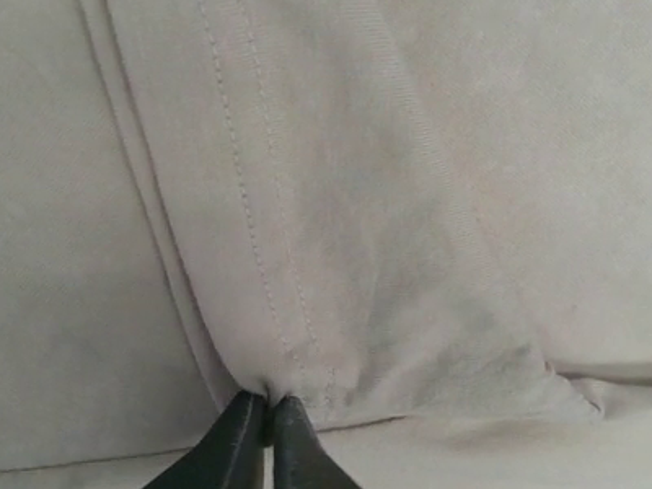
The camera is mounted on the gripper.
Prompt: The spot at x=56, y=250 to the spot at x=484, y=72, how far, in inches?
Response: roughly 3.9 inches

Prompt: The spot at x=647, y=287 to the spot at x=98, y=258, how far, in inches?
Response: roughly 5.9 inches

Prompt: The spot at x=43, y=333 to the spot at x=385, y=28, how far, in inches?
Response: roughly 3.7 inches

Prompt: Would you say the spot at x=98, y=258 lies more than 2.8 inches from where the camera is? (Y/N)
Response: Y

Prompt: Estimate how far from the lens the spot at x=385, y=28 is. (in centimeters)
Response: Close to 13.1 centimeters.

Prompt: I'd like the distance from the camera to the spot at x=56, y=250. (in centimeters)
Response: That's 12.7 centimeters.

